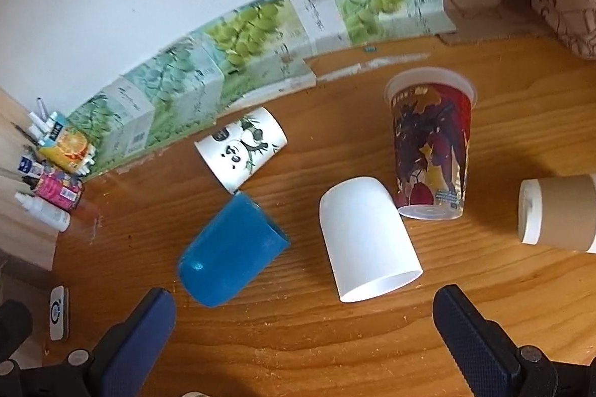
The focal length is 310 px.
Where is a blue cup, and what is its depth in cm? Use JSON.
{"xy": [231, 250], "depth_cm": 25.8}
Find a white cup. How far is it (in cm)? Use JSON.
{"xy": [367, 241], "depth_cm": 22.0}
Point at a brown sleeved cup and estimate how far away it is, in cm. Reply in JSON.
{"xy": [568, 215], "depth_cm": 16.7}
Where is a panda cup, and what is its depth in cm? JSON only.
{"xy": [242, 149], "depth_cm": 30.8}
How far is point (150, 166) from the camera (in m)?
0.440
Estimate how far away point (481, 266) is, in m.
0.227
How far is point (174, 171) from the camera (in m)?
0.410
